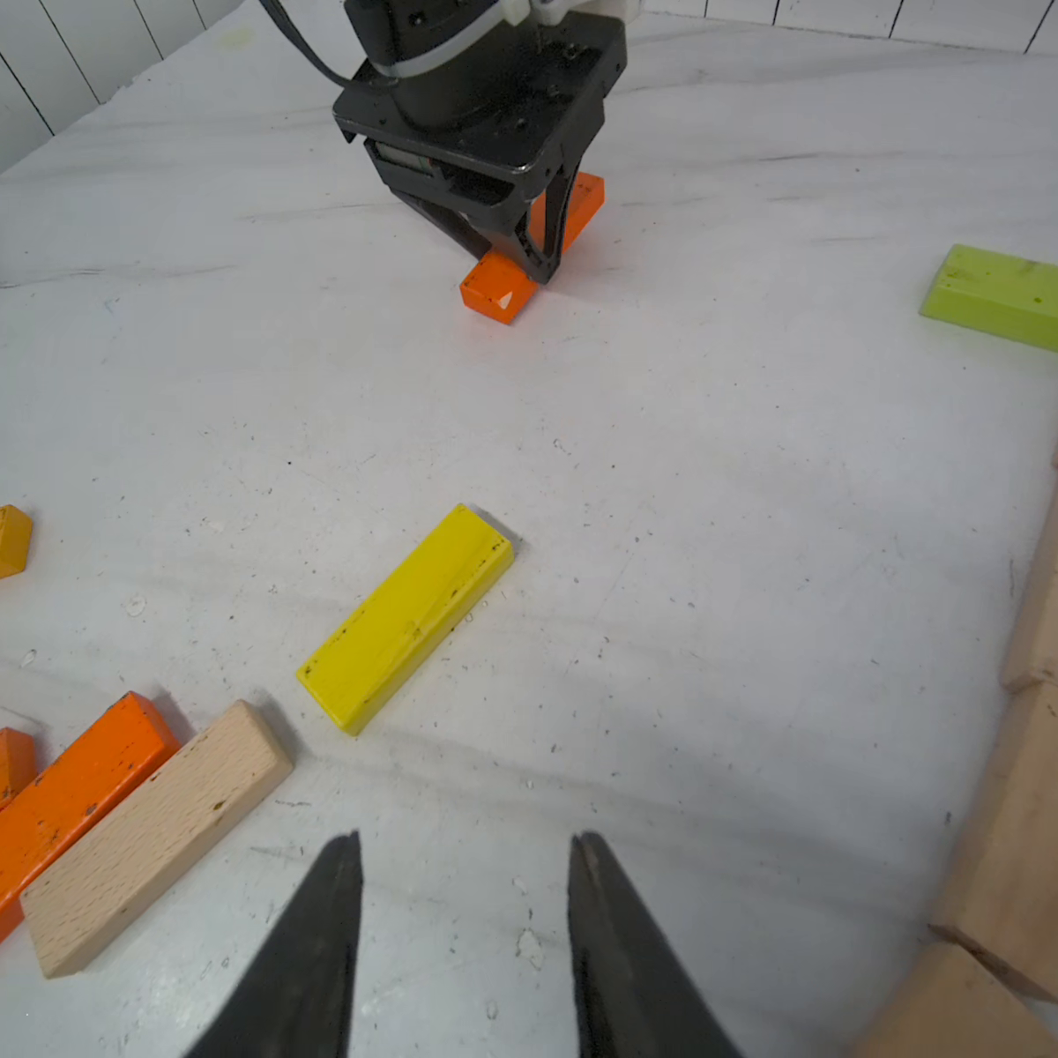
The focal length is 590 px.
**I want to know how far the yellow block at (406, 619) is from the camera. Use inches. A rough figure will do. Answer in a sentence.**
The yellow block at (406, 619) lies at roughly 9 in from the camera.

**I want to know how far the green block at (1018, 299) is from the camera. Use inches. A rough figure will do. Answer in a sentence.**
The green block at (1018, 299) lies at roughly 10 in from the camera.

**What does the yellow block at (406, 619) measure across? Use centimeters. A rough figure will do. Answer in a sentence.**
Side to side, the width of the yellow block at (406, 619) is about 3 cm.

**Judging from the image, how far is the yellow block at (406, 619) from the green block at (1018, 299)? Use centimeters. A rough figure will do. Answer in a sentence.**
The real-world distance between the yellow block at (406, 619) and the green block at (1018, 299) is approximately 28 cm.

